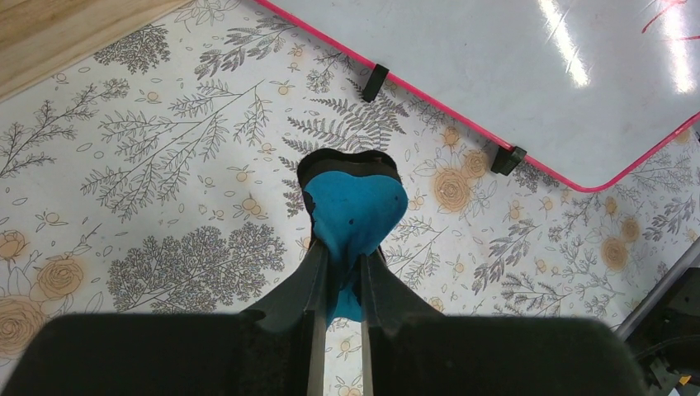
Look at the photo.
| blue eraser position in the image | 356,202 |
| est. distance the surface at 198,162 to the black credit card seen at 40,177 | Not found |
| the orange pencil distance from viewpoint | No orange pencil in this image |
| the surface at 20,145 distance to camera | 256 mm |
